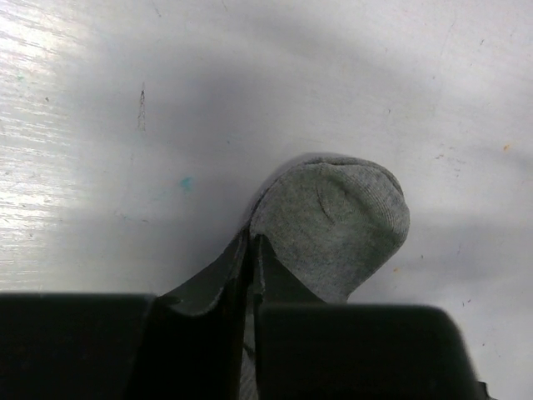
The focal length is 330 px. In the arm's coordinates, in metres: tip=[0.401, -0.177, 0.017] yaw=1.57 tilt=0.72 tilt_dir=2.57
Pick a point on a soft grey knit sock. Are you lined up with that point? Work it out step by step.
Soft grey knit sock: pixel (331, 217)
Spot straight below the gripper: (247, 236)
Offset right in the image ≈ 0.042 m
Offset up in the image ≈ 0.006 m
Image right, in the arm's axes = (cos(yaw), sin(yaw)) = (cos(1.57), sin(1.57)) = (0.001, 1.000)
Image up, in the arm's axes = (-sin(yaw), cos(yaw)) = (-1.000, 0.001)
Move = offset right × image right + offset up × image up = 0.042 × (0.001, 1.000) + 0.006 × (-1.000, 0.001) = (-0.006, 0.042) m
New position = tip + move = (0.401, -0.177) + (-0.006, 0.042) = (0.395, -0.135) m
Distance to move = √((-0.006)² + 0.042²) = 0.042 m
Lined up (within 0.02 m)? 0.042 ≥ 0.02, so no
